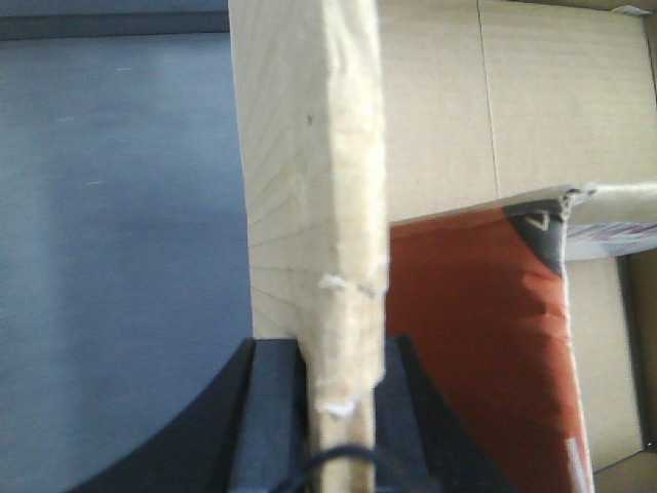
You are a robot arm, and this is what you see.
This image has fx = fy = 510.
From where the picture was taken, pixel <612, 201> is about 14.3 centimeters away.
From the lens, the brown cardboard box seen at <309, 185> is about 9.2 centimeters away.
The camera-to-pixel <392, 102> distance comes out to 30.0 centimeters.
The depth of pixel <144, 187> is 62.2 centimeters.
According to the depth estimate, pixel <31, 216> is 56.0 centimeters from the camera.
